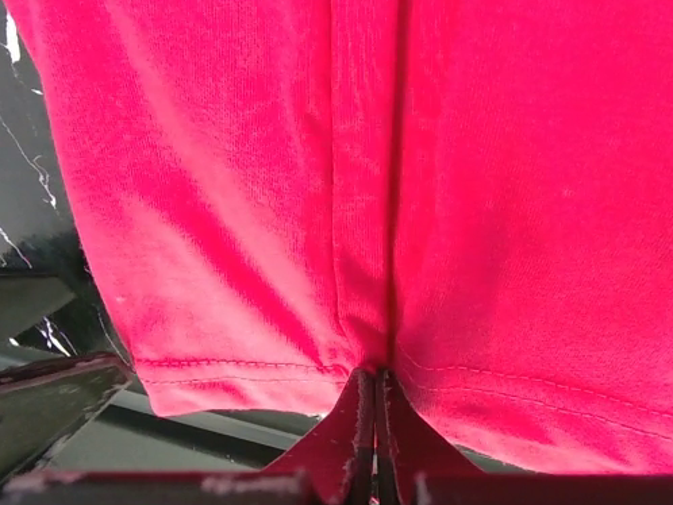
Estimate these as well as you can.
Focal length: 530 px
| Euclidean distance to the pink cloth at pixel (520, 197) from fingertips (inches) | 2.7 |
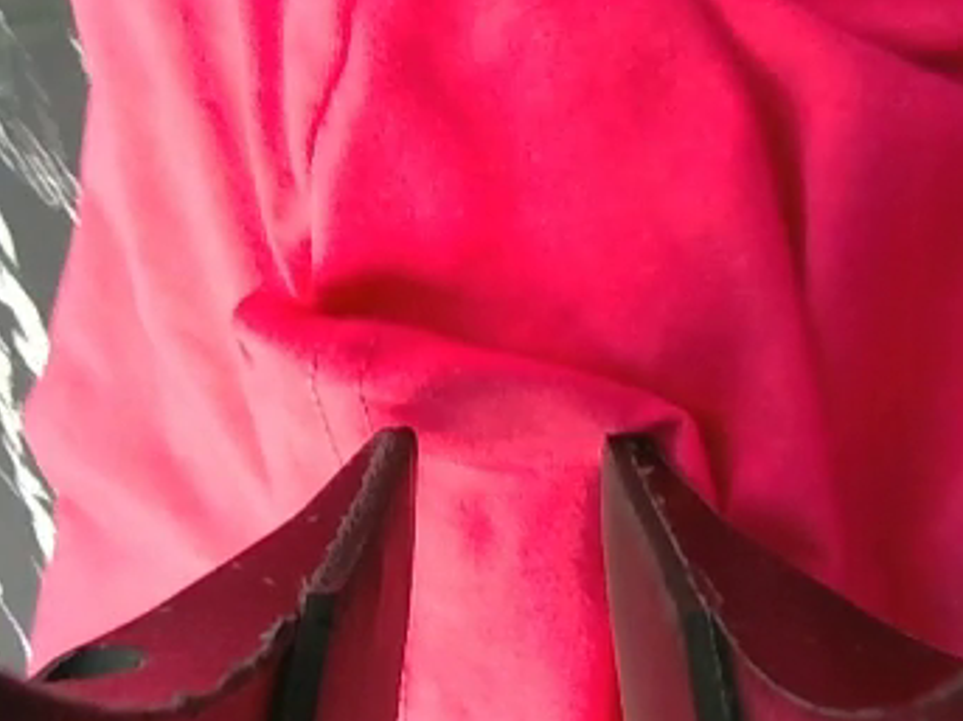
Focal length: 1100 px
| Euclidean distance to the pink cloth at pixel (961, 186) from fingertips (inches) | 2.6 |
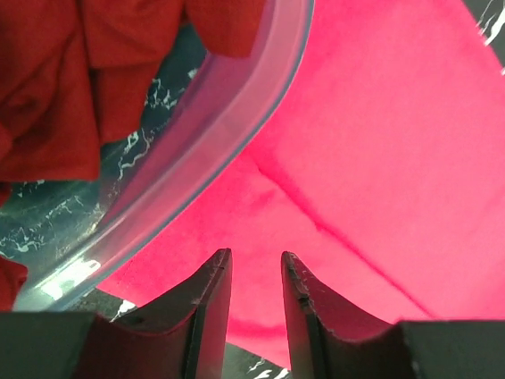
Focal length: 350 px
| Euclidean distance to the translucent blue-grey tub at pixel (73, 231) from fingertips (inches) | 5.0 |
